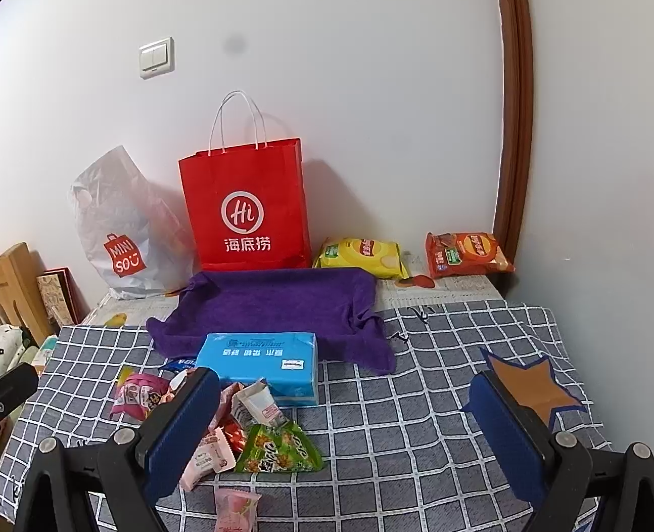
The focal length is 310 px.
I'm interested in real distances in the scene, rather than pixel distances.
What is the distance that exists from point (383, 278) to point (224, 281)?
0.323 metres

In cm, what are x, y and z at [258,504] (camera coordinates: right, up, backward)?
(-7.4, -23.7, -24.0)

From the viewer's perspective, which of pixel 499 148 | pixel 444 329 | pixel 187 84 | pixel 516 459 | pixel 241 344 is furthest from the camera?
pixel 499 148

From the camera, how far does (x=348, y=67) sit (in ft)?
1.798

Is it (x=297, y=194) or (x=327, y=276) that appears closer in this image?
(x=297, y=194)

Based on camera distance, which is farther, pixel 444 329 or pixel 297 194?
pixel 297 194

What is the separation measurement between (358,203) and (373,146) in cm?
13.0

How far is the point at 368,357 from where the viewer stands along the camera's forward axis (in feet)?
1.354

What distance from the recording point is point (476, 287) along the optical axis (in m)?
0.583

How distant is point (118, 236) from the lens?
523 millimetres

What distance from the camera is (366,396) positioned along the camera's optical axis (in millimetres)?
369

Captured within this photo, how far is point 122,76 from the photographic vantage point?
517 millimetres

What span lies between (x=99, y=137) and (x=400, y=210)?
2.537 ft

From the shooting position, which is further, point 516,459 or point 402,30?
point 402,30

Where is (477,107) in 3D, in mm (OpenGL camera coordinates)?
(331, 363, -576)

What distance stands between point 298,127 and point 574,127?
55.1 cm

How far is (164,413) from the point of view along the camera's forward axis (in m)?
0.076

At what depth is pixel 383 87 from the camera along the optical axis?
566 millimetres

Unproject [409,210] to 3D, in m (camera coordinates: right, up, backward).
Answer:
(0.187, 0.129, -0.688)

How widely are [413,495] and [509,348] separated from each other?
286mm

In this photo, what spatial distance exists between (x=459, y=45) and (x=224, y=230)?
63.9 centimetres

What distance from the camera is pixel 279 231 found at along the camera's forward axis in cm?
57.7

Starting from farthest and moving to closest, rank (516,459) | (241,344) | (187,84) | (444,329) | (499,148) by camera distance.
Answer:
(499,148)
(187,84)
(444,329)
(241,344)
(516,459)
